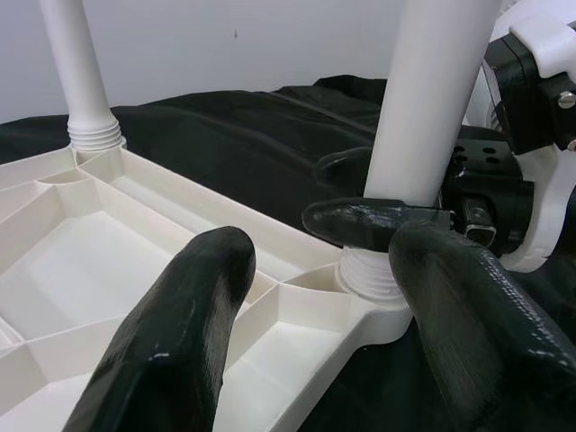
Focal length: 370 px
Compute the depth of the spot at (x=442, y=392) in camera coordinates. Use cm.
7.4 centimeters or so.
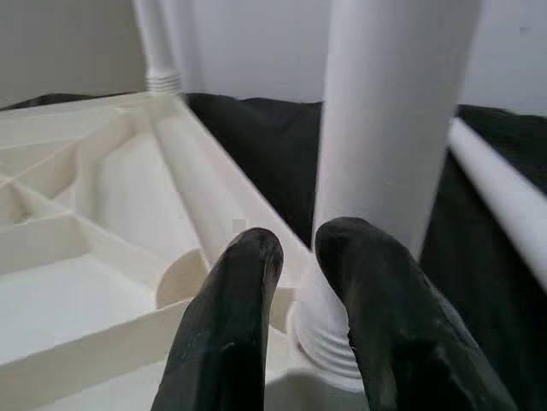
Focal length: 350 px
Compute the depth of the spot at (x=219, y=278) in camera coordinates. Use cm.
7.1 centimeters or so.
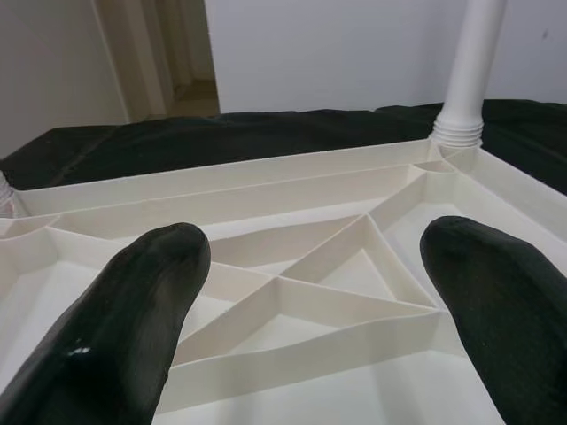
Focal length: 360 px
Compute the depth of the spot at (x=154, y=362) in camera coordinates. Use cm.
6.9 centimeters or so.
